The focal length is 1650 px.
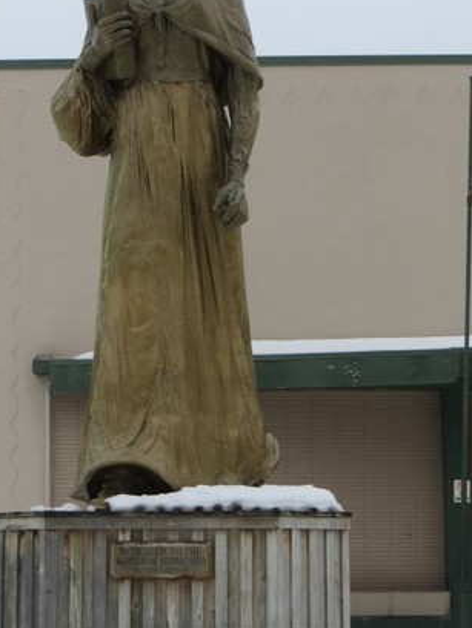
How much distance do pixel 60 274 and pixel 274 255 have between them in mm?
2420

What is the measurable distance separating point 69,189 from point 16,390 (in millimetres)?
2354

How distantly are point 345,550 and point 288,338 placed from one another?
10.6m

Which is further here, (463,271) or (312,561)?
(463,271)

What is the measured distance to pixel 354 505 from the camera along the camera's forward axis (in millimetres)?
18325

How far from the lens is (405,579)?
18118 mm

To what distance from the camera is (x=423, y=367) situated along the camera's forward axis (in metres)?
17.3

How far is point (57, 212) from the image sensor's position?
61.4 ft

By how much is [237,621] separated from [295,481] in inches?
445

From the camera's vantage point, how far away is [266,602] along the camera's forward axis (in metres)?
7.38

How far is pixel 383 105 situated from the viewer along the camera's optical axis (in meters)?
18.7

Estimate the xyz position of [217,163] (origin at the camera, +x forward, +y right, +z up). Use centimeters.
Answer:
(822, -9, 75)

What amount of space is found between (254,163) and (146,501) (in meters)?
11.5

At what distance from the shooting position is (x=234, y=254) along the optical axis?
8.21 m

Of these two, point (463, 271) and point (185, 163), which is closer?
point (185, 163)

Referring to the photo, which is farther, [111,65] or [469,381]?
[469,381]

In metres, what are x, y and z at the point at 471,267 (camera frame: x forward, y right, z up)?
(18.23, 2.60, 0.51)

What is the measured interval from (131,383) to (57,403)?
10896mm

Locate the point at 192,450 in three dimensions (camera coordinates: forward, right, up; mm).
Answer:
(7891, -205, -650)

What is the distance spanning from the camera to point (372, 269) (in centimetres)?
1852

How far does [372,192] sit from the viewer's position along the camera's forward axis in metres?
18.6
